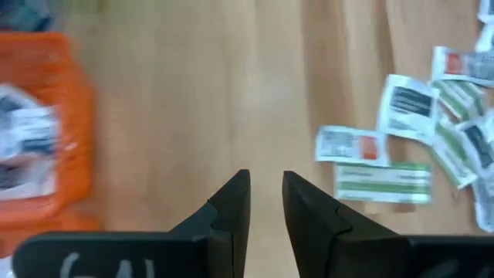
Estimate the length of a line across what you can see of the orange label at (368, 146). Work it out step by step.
Actual span ≈ 1.9 cm
Edge pixels: (368, 137), (368, 159)
Span in pixels = 159 - 137 = 22 px
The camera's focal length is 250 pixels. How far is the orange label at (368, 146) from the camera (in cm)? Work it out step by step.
Distance = focal length · actual span / span in pixels = 250 · 1.9 / 22 = 21.6 cm
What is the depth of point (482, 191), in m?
0.210
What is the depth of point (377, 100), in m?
0.224
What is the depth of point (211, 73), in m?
0.217
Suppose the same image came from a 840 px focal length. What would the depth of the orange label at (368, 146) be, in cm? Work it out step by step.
Distance = focal length · actual span / span in pixels = 840 · 1.9 / 22 = 72.5 cm
